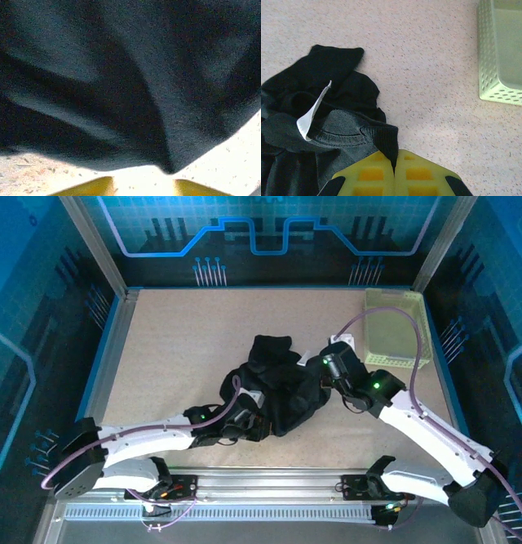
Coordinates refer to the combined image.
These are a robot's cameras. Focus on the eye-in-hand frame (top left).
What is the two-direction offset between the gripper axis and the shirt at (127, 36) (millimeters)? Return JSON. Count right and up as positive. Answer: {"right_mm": -11, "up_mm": 31}
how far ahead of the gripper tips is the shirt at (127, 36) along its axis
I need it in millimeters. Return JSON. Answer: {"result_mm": 98}
